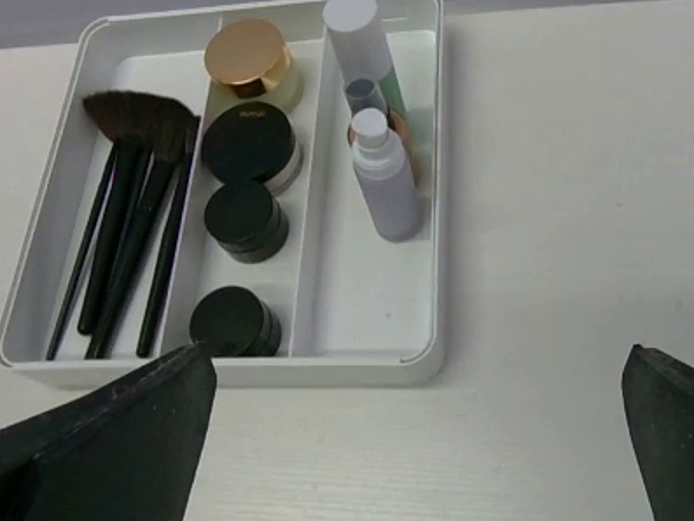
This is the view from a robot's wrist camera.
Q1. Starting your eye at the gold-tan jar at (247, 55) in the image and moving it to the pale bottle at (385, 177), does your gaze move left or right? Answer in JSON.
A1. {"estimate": "right"}

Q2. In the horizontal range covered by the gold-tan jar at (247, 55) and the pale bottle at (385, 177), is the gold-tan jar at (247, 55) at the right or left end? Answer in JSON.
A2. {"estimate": "left"}

